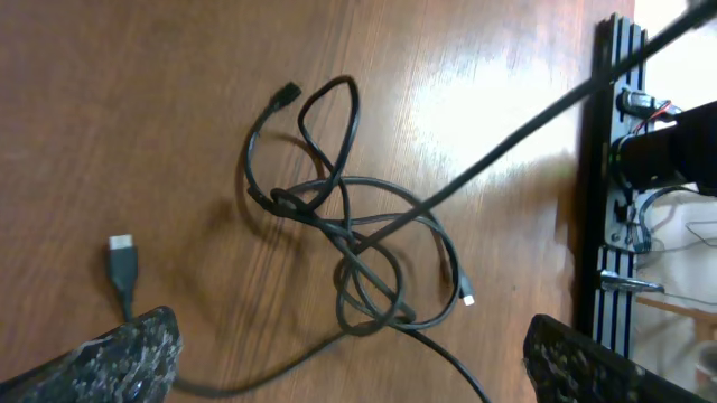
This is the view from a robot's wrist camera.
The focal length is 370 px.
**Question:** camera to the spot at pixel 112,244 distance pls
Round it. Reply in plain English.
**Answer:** Along the camera's viewing axis, the spot at pixel 112,244 is 27 centimeters out.

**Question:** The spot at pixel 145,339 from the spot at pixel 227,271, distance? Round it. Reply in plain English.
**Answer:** The spot at pixel 145,339 and the spot at pixel 227,271 are 23 centimeters apart.

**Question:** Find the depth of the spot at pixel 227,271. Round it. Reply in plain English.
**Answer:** Along the camera's viewing axis, the spot at pixel 227,271 is 30 centimeters out.

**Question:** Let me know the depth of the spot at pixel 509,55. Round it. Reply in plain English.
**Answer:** The range from the camera to the spot at pixel 509,55 is 42 centimeters.

